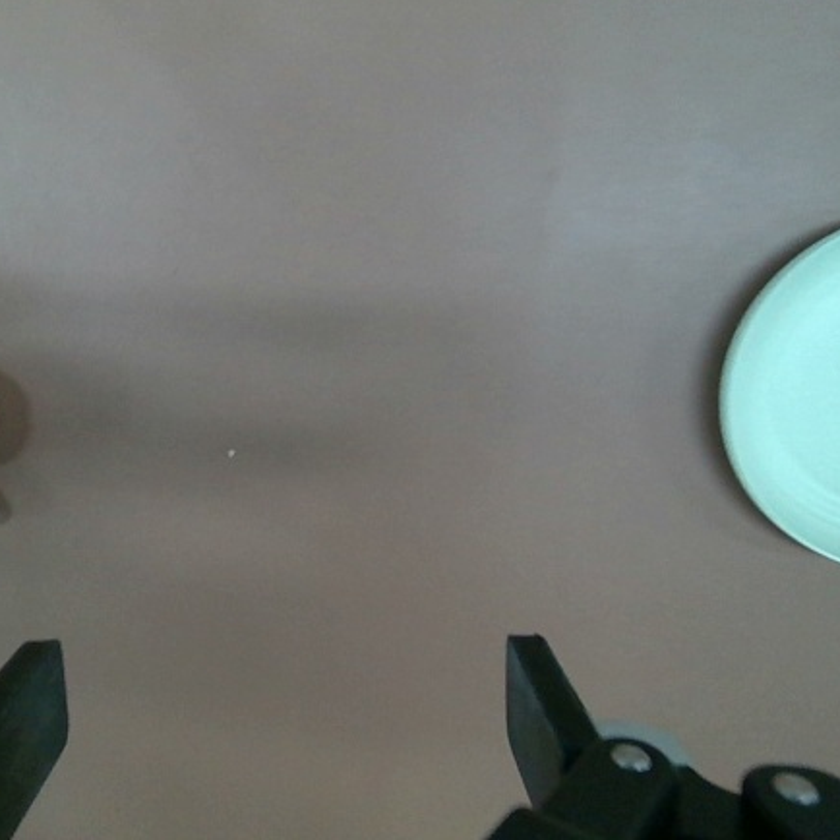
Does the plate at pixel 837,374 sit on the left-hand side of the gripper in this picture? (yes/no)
no
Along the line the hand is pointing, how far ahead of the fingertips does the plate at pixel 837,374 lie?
30.3 cm
